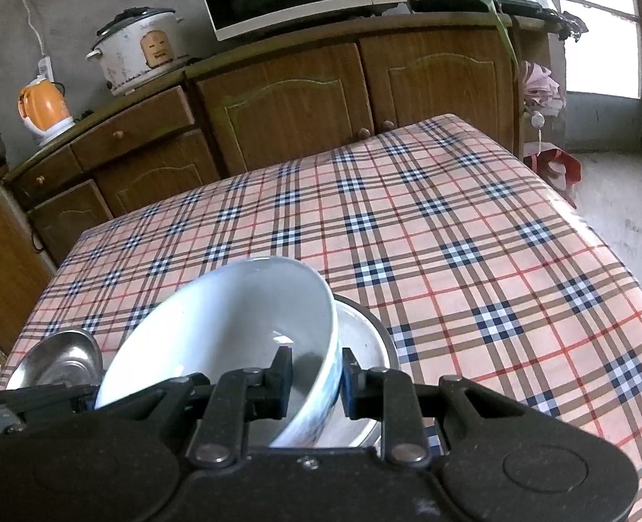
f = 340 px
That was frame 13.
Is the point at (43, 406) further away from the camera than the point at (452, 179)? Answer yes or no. No
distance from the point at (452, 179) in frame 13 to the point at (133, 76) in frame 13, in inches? 33.9 inches
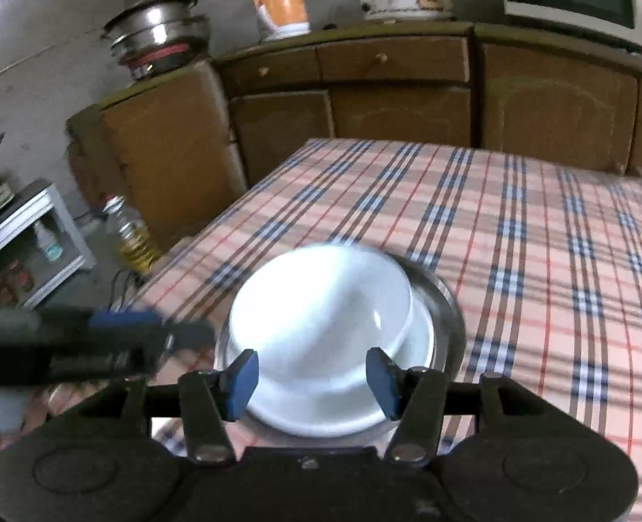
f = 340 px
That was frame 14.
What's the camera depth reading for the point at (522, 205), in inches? 16.2 inches, roughly.
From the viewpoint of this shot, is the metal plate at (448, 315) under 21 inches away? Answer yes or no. Yes
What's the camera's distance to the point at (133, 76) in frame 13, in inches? The camera is 28.7 inches from the point at (133, 76) in frame 13.
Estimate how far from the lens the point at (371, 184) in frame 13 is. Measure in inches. Looks like 19.9 inches.
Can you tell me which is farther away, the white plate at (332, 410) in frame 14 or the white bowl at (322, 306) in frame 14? The white bowl is further.
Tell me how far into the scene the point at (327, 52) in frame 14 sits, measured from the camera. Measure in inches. Approximately 28.1 inches.
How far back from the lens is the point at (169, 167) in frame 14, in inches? Maybe 41.6 inches.
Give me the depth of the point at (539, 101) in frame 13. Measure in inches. 29.5 inches.
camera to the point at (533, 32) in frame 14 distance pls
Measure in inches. Depth: 17.9 inches.
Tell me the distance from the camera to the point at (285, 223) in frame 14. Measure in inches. The point at (285, 223) in frame 14 sits about 18.2 inches away.
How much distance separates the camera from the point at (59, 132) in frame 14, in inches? The camera is 54.1 inches from the point at (59, 132) in frame 14.
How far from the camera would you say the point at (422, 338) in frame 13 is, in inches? I'd estimate 11.0 inches.
